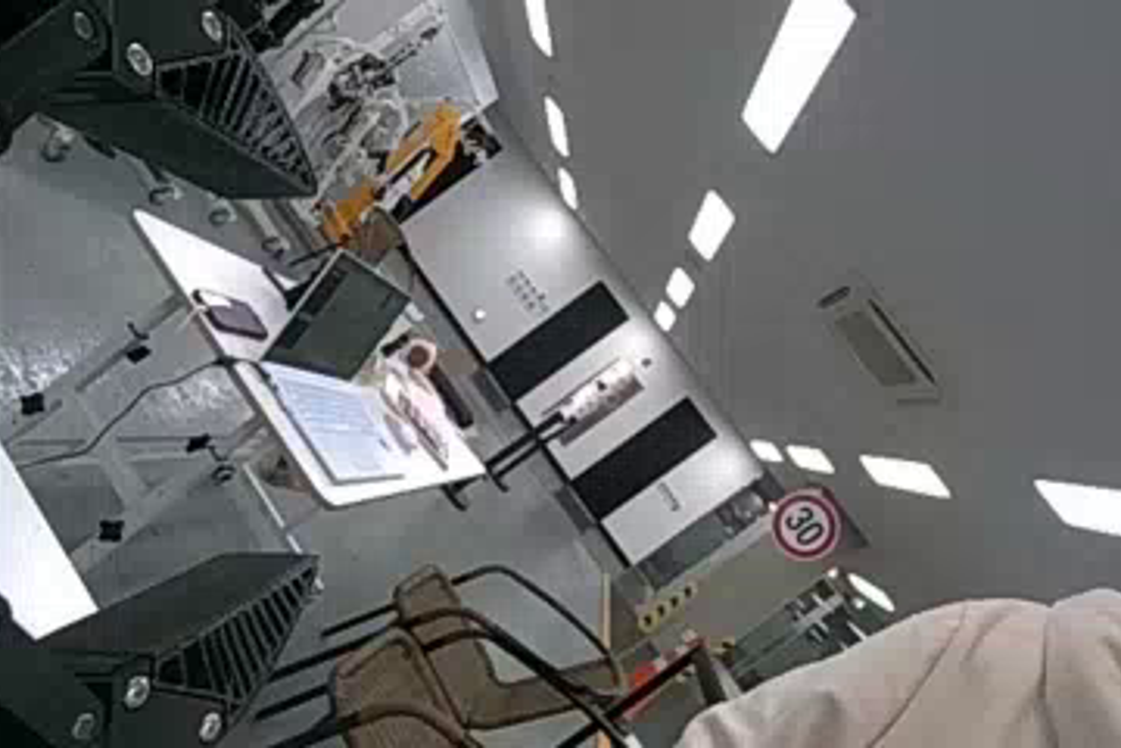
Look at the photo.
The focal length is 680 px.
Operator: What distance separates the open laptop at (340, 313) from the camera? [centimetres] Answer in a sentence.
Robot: Along the camera's viewing axis, the open laptop at (340, 313) is 122.9 cm out.
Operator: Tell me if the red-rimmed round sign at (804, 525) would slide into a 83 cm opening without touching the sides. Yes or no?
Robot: Yes
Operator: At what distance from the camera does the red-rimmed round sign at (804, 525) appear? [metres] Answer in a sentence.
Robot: The red-rimmed round sign at (804, 525) appears at a camera distance of 4.583 m.
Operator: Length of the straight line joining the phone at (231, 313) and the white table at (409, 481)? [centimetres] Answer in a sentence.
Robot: Measured point to point, the phone at (231, 313) and the white table at (409, 481) are 49.3 cm apart.
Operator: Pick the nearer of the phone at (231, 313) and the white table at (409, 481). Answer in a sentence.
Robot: Of the phone at (231, 313) and the white table at (409, 481), the shallower in depth is the phone.
